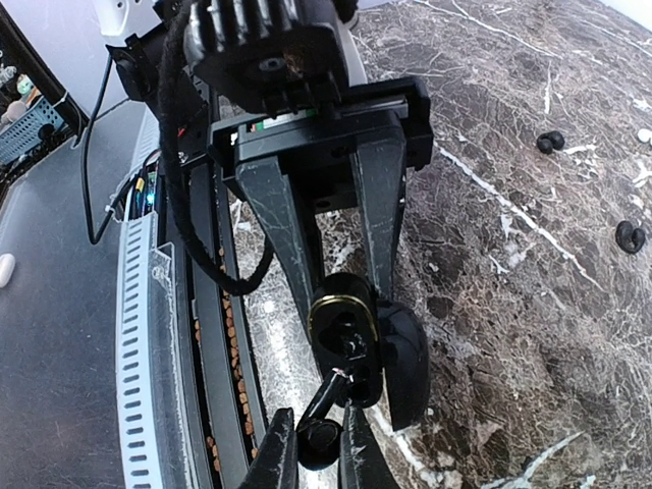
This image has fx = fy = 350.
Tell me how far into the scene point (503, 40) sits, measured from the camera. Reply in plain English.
The z-distance from the camera to point (503, 40) is 14.0 inches.

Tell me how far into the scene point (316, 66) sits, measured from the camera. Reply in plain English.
The z-distance from the camera to point (316, 66) is 3.3 inches.

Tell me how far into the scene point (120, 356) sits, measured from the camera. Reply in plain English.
The z-distance from the camera to point (120, 356) is 10.0 inches.

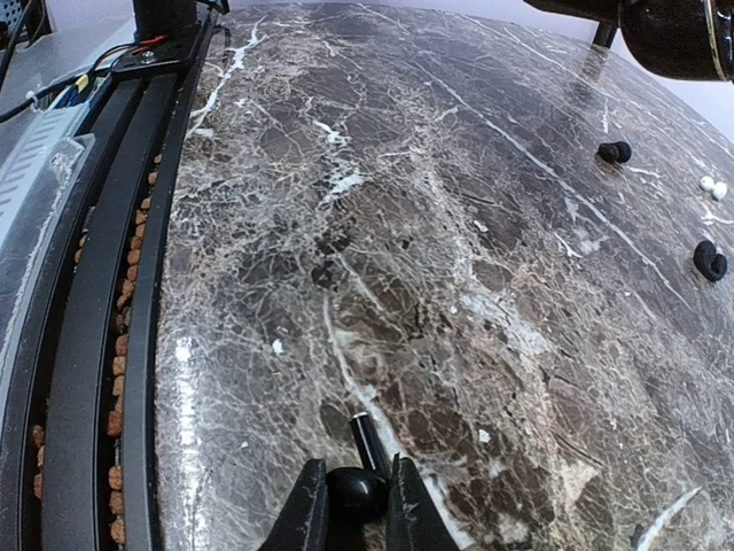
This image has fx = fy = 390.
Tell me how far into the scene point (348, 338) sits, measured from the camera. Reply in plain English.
The z-distance from the camera to point (348, 338) is 5.1 inches.

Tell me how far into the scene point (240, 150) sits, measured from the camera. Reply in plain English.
The z-distance from the camera to point (240, 150) is 7.6 inches.

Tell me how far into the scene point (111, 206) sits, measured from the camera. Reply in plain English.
The z-distance from the camera to point (111, 206) is 6.3 inches.

